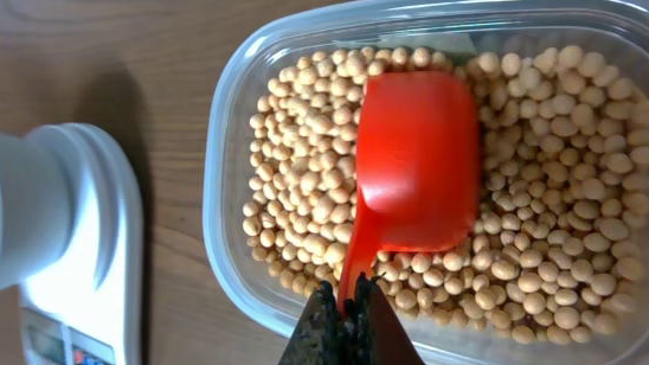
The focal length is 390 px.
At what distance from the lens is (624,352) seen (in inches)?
3.80

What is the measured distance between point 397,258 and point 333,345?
0.230 feet

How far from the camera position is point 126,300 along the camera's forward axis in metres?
0.28

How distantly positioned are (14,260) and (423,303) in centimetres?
25.4

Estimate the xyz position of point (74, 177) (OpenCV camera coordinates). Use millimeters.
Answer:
(-176, -4, 273)

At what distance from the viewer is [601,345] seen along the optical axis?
103 millimetres

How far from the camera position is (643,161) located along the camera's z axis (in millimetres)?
103

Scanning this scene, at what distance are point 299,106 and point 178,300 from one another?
19.3 centimetres

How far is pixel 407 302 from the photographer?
0.13 metres

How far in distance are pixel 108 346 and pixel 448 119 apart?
0.29m

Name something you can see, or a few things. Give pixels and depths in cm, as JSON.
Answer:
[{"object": "seemingly pinched scoop", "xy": [416, 167], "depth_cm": 11.0}]

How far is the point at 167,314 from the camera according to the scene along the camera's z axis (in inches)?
11.13

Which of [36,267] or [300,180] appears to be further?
[36,267]

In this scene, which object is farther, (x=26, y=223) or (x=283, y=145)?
(x=26, y=223)

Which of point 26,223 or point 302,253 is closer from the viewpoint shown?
point 302,253

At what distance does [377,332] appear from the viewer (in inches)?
2.65

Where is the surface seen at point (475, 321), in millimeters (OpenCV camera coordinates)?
(50, 46, 124)

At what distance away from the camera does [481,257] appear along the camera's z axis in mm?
123
